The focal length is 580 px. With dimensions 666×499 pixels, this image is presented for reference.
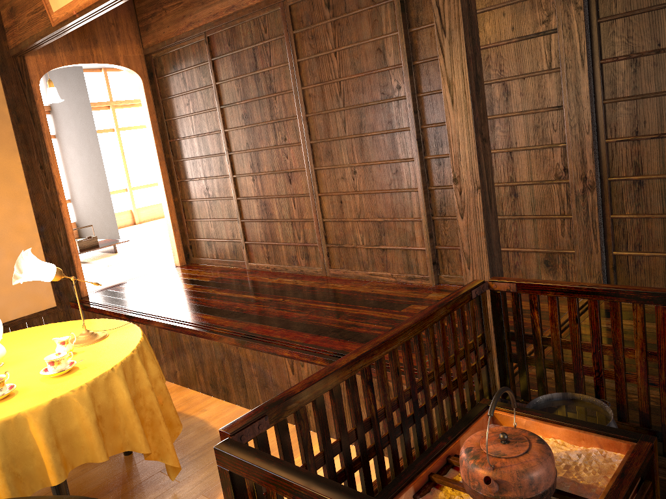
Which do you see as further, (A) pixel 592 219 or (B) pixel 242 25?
(B) pixel 242 25

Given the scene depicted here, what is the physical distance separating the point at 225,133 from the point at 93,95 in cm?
1025

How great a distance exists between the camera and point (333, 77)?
3.90 meters

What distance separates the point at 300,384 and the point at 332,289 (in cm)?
262

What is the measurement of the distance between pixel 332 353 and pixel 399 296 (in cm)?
88

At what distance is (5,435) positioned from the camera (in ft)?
6.72

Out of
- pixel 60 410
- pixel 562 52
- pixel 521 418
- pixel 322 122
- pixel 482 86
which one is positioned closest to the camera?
pixel 521 418

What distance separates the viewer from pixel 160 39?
508 centimetres

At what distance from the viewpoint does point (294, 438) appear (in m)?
2.96

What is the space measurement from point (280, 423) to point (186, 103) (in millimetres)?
4322

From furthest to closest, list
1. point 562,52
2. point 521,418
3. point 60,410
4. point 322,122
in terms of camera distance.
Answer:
1. point 322,122
2. point 562,52
3. point 60,410
4. point 521,418

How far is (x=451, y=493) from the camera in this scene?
128 cm

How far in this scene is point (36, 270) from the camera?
3.72 metres

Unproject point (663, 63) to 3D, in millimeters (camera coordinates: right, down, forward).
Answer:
(1510, -773, 2637)

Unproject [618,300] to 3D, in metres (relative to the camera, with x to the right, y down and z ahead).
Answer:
(0.84, 0.20, 1.69)

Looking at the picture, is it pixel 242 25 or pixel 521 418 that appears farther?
pixel 242 25

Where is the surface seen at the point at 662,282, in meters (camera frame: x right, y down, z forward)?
(1.63, 0.25, 2.85)

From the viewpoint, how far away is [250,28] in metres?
4.32

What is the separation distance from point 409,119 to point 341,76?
620mm

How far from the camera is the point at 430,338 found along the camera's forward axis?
68.9 inches

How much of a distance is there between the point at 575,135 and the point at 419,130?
96 cm

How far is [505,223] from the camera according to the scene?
3.34m
